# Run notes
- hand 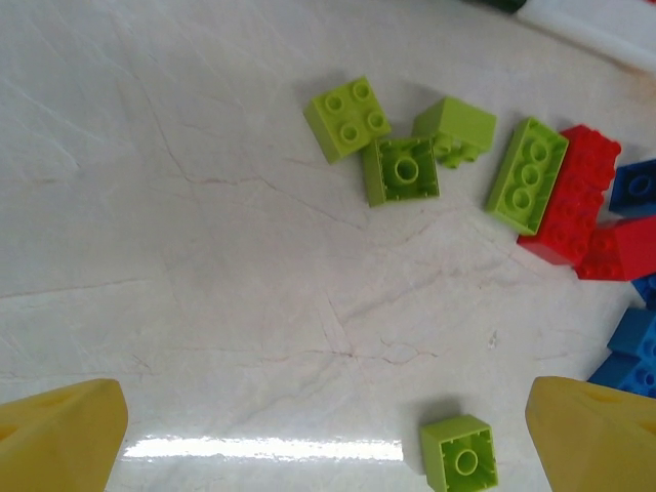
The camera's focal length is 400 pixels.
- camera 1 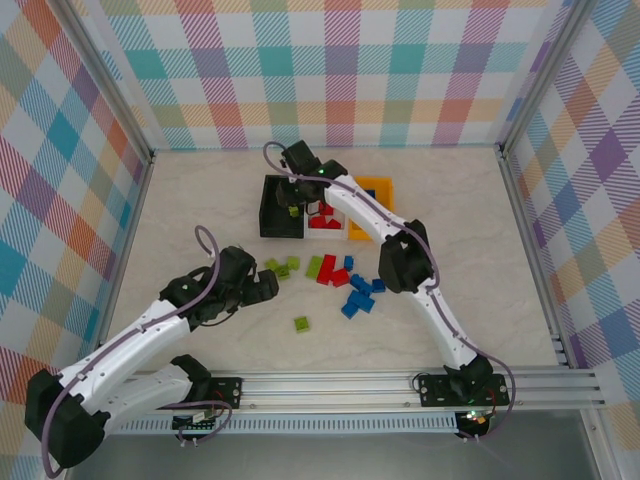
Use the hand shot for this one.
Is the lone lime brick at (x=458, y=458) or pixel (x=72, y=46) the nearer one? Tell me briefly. Pixel (x=72, y=46).
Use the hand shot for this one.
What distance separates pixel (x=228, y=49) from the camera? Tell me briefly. The camera is 202mm from pixel (x=228, y=49).
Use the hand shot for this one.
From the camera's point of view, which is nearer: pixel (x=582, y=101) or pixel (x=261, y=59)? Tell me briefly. I'd say pixel (x=261, y=59).
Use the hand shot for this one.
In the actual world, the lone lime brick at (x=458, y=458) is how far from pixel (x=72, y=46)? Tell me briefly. I get 279mm.
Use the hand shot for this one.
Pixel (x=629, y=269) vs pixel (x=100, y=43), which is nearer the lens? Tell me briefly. Pixel (x=100, y=43) is nearer.
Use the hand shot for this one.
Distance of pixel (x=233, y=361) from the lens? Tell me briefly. That's 196mm.
